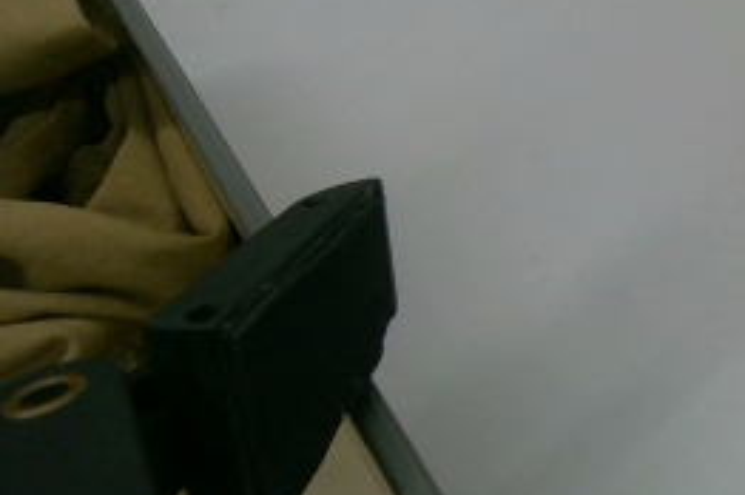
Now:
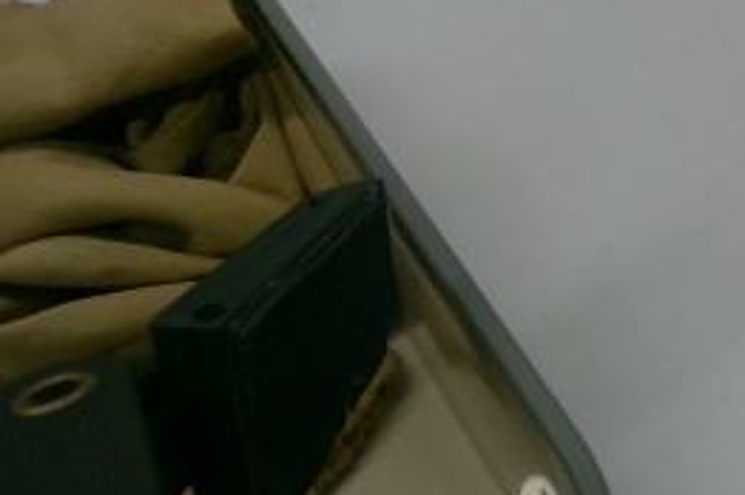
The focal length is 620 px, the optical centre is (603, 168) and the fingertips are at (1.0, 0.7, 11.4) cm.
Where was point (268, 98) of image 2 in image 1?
[137, 106]
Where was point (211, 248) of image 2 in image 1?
[52, 283]
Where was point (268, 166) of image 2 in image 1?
[134, 184]
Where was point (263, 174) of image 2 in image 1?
[126, 194]
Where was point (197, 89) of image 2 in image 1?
[51, 96]
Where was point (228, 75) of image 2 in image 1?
[91, 79]
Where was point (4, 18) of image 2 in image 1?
out of view
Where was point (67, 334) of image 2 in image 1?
out of view
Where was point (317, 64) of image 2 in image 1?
[177, 71]
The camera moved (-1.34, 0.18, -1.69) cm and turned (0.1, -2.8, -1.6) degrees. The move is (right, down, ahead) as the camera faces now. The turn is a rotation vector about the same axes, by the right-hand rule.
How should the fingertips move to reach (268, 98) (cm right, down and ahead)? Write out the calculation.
In image 1: (137, 106)
Lens distortion: small
With the camera's turn undone = (137, 106) rotated by (-0.1, 2.8, 1.6) degrees = (185, 97)
Parallax in x = 185 − 268 = -83 px
Pixels from centre = 185 − 603 = -418 px
Depth = (focal length × move right − pixels from centre × move ahead) ÷ parallax = (620 × (-1.34) − (-418) × (-1.69)) ÷ (-83) = (-830.8 − 706.42) ÷ (-83) = -1537.22 ÷ (-83) = 18.5 cm
Right of the camera = (x − centre x) × depth ÷ focal length = (268 − 603) × 18.5 ÷ 620 = -10.0 cm
Down from the camera = (y − centre y) × depth ÷ focal length = (98 − 168) × 18.5 ÷ 620 = -2.1 cm
Offset = (right, down, depth) − fingertips = (-10.0, -2.1, 18.5) − (1.0, 0.7, 11.4) = (-11.0, -2.8, 7.1) cm
Between the fingers? no
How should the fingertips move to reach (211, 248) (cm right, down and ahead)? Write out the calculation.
In image 1: (52, 283)
Lens distortion: small
With the camera's turn undone = (52, 283) rotated by (-0.1, 2.8, 1.6) degrees = (101, 265)
Parallax in x = 101 − 211 = -110 px
Pixels from centre = 101 − 603 = -502 px
Depth = (focal length × move right − pixels from centre × move ahead) ÷ parallax = (620 × (-1.34) − (-502) × (-1.69)) ÷ (-110) = (-830.8 − 848.38) ÷ (-110) = -1679.18 ÷ (-110) = 15.3 cm
Right of the camera = (x − centre x) × depth ÷ focal length = (211 − 603) × 15.3 ÷ 620 = -9.7 cm
Down from the camera = (y − centre y) × depth ÷ focal length = (248 − 168) × 15.3 ÷ 620 = 2.0 cm
Offset = (right, down, depth) − fingertips = (-9.7, 2.0, 15.3) − (1.0, 0.7, 11.4) = (-10.7, 1.3, 3.9) cm
Between the fingers? no
